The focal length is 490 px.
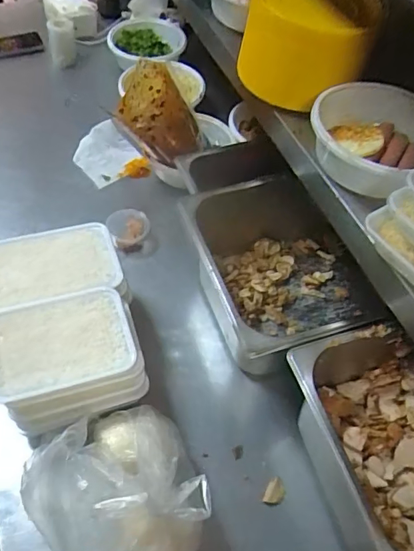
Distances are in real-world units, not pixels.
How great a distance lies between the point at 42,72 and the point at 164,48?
0.303 meters

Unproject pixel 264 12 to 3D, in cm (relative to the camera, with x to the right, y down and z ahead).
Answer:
(6.6, -30.6, 59.9)

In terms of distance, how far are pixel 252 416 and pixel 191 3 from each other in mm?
730

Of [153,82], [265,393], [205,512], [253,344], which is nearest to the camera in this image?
[205,512]

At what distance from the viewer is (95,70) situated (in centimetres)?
117.4

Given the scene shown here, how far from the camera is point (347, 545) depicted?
0.559 meters

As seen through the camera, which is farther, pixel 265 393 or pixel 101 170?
pixel 101 170

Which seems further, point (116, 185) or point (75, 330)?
point (116, 185)

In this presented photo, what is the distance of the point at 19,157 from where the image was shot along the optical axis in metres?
0.999

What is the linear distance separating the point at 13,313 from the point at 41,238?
130mm

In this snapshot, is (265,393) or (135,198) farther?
(135,198)

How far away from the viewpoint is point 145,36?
48.07 inches

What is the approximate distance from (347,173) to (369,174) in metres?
0.026

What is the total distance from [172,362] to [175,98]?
427 mm

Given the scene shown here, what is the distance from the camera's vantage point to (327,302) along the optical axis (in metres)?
0.794

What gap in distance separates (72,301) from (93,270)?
0.181 ft

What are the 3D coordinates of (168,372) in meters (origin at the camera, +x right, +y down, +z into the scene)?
(-0.055, 0.138, 0.692)

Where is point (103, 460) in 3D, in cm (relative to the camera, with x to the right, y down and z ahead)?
(-11.0, 19.6, 50.5)

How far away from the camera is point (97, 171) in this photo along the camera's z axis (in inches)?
37.54

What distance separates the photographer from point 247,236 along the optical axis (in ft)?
2.757

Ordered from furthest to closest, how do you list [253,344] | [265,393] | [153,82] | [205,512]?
1. [153,82]
2. [265,393]
3. [253,344]
4. [205,512]

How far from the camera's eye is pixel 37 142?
103.1 centimetres

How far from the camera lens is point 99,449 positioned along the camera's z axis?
50.7cm
